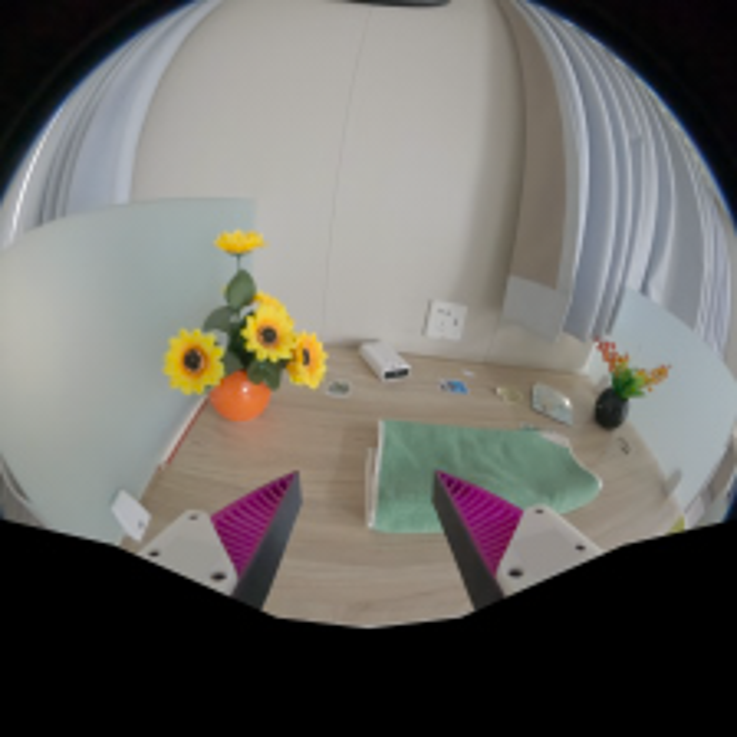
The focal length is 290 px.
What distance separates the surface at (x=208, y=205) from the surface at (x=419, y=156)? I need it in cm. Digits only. 40.7
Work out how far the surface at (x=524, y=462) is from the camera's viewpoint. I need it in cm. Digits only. 37.8
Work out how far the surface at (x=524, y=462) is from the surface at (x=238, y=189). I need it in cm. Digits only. 73.4
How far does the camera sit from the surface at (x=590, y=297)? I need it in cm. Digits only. 49.6
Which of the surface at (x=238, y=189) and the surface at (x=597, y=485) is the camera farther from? surface at (x=238, y=189)
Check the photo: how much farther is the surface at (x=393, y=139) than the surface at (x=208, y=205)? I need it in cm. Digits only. 10.8
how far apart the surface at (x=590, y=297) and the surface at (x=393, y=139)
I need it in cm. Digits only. 54.8
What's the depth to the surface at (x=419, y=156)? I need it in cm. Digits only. 45.7
